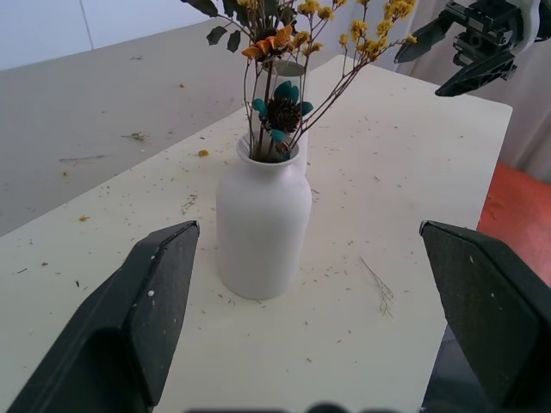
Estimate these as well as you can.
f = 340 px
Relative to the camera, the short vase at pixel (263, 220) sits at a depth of 243mm.
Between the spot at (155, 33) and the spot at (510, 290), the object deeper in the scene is the spot at (155, 33).
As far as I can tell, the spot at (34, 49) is 604mm from the camera.
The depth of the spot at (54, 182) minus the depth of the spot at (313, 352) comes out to 120mm.
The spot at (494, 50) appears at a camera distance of 323mm.
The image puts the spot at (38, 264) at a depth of 310mm.
